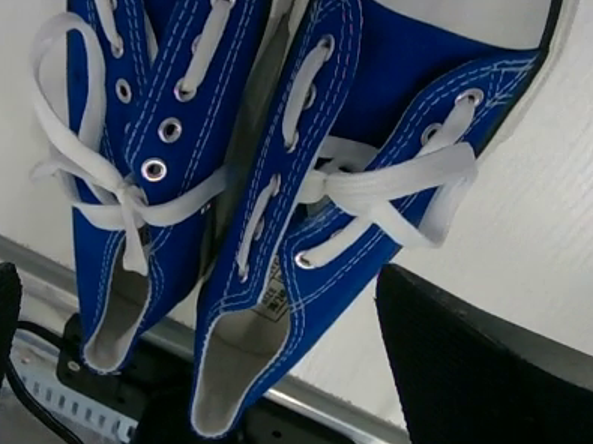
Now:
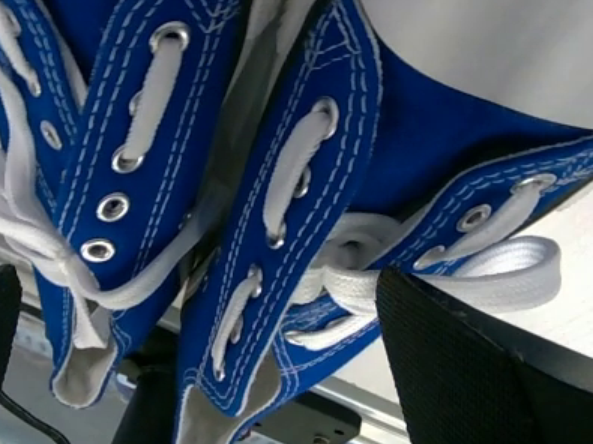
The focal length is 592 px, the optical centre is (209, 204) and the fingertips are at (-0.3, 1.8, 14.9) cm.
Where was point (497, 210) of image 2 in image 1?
[446, 120]
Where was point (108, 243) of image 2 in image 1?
[163, 163]
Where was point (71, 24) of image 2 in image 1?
out of view
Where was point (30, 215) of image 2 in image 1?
[99, 155]
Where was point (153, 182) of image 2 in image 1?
[200, 116]
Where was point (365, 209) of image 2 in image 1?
[353, 137]
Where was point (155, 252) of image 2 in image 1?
[194, 184]
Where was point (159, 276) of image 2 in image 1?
[198, 201]
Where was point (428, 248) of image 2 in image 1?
[402, 158]
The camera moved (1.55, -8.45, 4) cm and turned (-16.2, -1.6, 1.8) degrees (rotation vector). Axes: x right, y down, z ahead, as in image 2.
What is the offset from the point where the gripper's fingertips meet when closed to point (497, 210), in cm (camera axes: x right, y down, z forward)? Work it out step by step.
Same point in image 1: (446, 120)
Lens distortion: small
Corrected for the turn = (446, 120) rotated by (16.2, 1.6, -1.8) degrees = (482, -74)
Parallax in y = -74 − 210 = -284 px
Pixels from centre = -74 − 204 = -278 px
Depth = (focal length × move down − pixels from centre × move ahead) ÷ parallax = (592 × (-8.45) − (-278) × 4) ÷ (-284) = (-5002.4 − (-1112)) ÷ (-284) = -3890.4 ÷ (-284) = 13.7 cm
Right of the camera = (x − centre x) × depth ÷ focal length = (497 − 209) × 13.7 ÷ 592 = 6.7 cm
Down from the camera = (y − centre y) × depth ÷ focal length = (210 − 204) × 13.7 ÷ 592 = 0.1 cm
Offset = (right, down, depth) − fingertips = (6.7, 0.1, 13.7) − (-0.3, 1.8, 14.9) = (7.0, -1.7, -1.2) cm
Between the fingers? no
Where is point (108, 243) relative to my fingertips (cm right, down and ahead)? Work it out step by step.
Same point in image 1: (163, 163)
Lens distortion: small
Corrected for the turn = (163, 163) rotated by (16.2, 1.6, -1.8) degrees = (173, -12)
Parallax in y = -12 − 243 = -255 px
Pixels from centre = -12 − 204 = -216 px
Depth = (focal length × move down − pixels from centre × move ahead) ÷ parallax = (592 × (-8.45) − (-216) × 4) ÷ (-255) = (-5002.4 − (-864)) ÷ (-255) = -4138.4 ÷ (-255) = 16.2 cm
Right of the camera = (x − centre x) × depth ÷ focal length = (108 − 209) × 16.2 ÷ 592 = -2.8 cm
Down from the camera = (y − centre y) × depth ÷ focal length = (243 − 204) × 16.2 ÷ 592 = 1.1 cm
Offset = (right, down, depth) − fingertips = (-2.8, 1.1, 16.2) − (-0.3, 1.8, 14.9) = (-2.5, -0.7, 1.3) cm
Between the fingers? maybe
